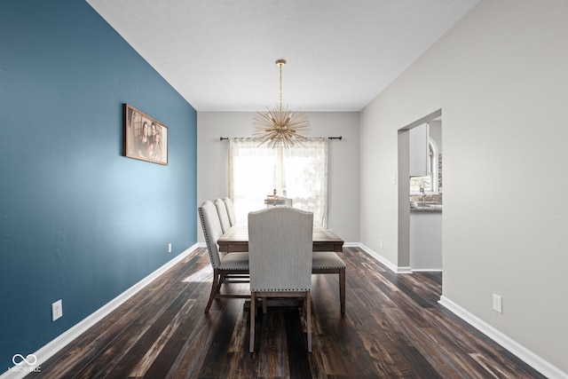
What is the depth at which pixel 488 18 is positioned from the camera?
2.29m

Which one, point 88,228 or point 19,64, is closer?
point 19,64

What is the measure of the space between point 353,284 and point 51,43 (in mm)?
3497

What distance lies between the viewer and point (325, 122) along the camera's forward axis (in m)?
5.75

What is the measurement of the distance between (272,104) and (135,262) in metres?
3.38

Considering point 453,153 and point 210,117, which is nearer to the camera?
point 453,153

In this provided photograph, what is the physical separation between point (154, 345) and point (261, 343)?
0.75 meters

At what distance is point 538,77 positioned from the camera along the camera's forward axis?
73.5 inches

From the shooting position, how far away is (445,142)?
290 centimetres

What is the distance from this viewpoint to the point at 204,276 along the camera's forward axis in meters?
3.74

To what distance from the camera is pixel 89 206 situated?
2.42 m

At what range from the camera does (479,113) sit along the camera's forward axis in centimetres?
240

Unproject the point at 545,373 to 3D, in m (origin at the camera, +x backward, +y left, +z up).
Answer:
(-1.77, -1.57, -1.10)

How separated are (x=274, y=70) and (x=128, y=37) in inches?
65.1

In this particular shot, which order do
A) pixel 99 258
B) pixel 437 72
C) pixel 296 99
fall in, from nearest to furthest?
pixel 99 258 → pixel 437 72 → pixel 296 99

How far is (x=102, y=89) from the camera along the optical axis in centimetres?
262

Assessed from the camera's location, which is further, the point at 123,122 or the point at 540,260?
the point at 123,122

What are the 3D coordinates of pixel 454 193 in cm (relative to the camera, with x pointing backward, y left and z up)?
(-272, -158, -4)

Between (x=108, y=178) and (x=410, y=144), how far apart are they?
3702 mm

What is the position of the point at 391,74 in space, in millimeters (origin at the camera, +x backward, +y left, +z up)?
(-3898, -1431, 1531)

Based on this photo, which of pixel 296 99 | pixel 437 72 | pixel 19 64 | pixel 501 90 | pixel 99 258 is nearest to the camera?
pixel 19 64

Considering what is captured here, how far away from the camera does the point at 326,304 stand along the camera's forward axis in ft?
9.33

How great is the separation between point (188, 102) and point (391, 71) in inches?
132
